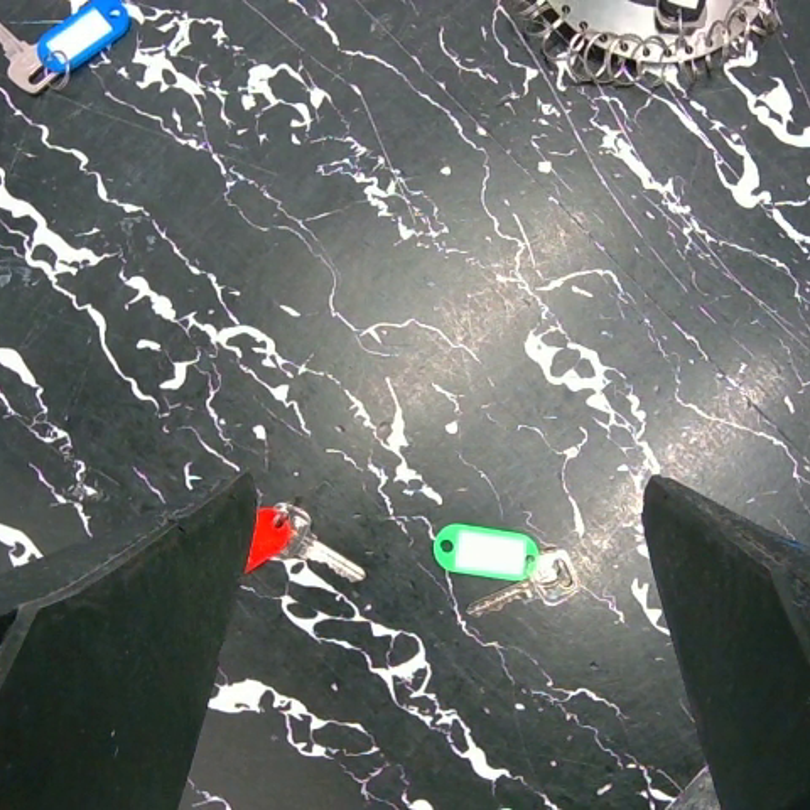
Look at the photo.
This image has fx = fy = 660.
Because of the blue key at (x=85, y=41), which side of the frame is the safe lane, left or right?
[A] left
[B] right
B

Someone directly behind the camera, looking where it looks, wants to face the blue key at (x=85, y=41). Should they turn right or left?
[A] left
[B] right
A

